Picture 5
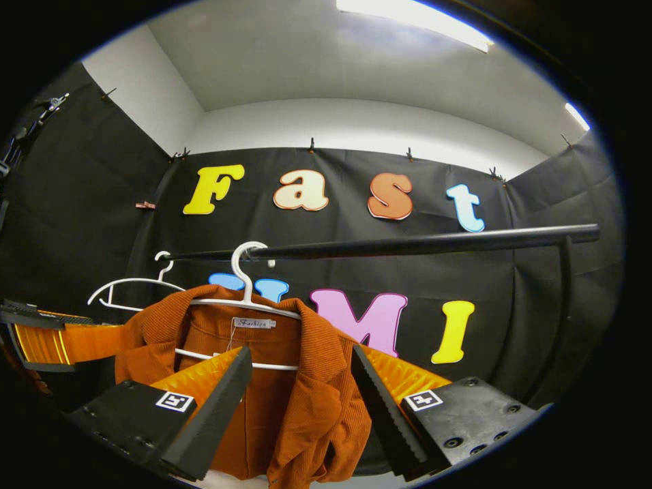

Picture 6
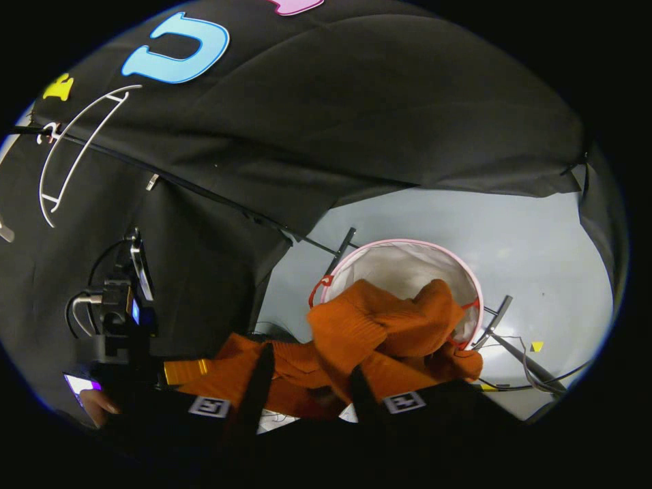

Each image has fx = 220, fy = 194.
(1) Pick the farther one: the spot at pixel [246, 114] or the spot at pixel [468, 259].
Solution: the spot at pixel [468, 259]
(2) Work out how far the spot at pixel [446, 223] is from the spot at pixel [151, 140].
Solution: 47.6 in
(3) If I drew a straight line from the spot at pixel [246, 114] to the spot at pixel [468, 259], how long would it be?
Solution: 37.7 in
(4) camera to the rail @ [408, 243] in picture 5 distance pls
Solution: 7.0 in
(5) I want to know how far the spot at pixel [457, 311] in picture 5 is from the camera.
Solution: 26.9 in
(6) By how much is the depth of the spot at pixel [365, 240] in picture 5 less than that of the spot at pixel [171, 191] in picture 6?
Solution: 21.7 in
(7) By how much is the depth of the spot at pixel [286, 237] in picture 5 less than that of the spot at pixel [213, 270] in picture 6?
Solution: 9.8 in
